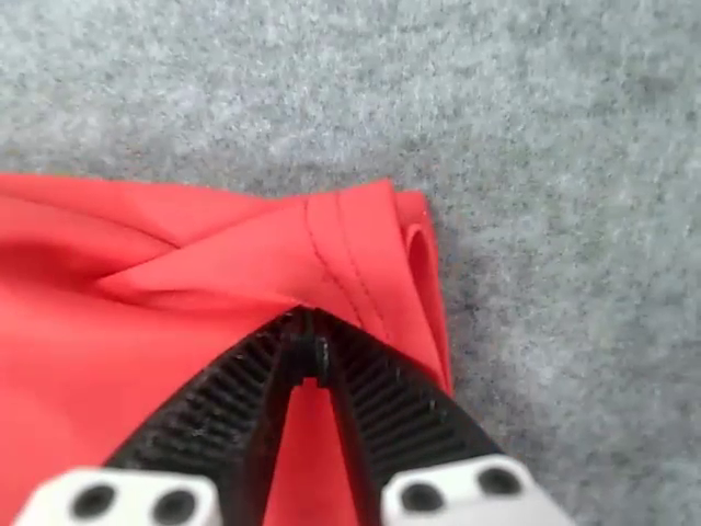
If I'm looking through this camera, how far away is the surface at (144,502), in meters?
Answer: 0.071
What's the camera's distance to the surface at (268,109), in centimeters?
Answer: 12.9
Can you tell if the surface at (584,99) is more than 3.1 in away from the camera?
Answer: yes
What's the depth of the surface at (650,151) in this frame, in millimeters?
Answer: 122
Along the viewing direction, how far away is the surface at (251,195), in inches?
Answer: 5.2
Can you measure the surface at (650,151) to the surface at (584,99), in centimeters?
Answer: 2.1
